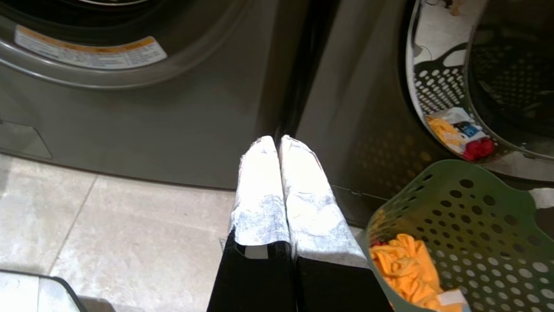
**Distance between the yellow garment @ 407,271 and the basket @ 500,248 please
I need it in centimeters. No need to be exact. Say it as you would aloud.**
fifteen centimetres

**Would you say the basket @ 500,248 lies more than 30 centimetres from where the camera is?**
yes

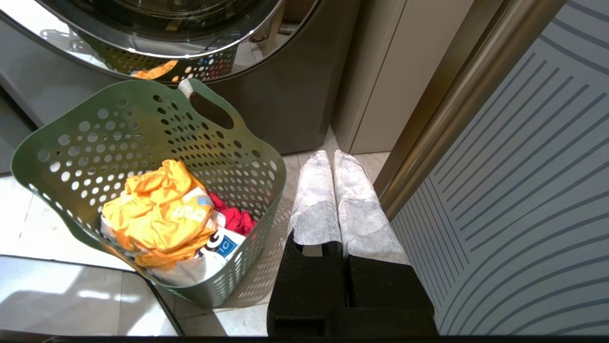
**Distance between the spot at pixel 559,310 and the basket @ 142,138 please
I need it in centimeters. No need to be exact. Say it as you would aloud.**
seventy-two centimetres

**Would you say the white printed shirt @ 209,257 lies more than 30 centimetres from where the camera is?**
yes

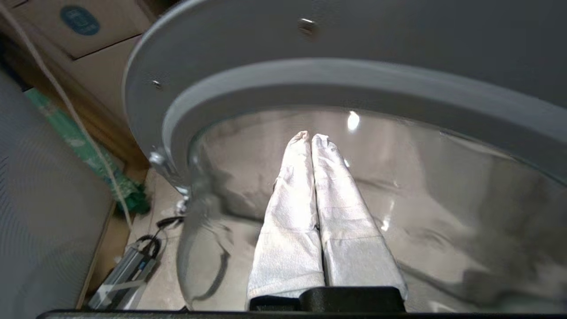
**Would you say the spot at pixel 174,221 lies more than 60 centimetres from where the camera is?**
yes

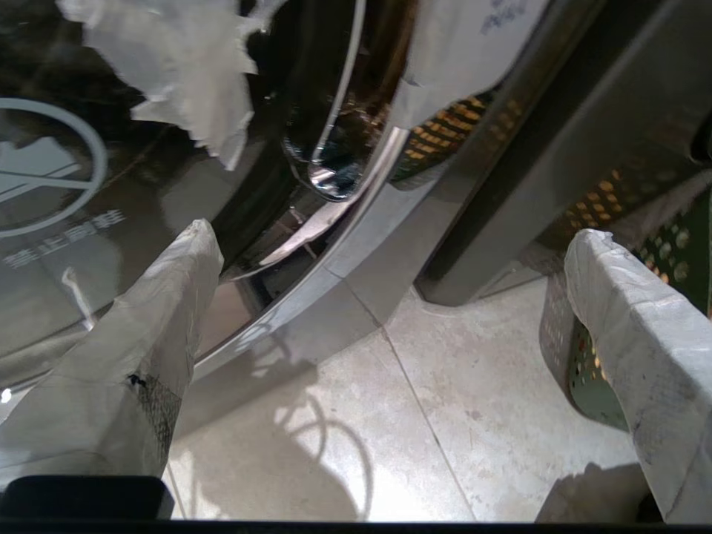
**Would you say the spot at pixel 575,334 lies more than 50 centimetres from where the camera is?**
yes

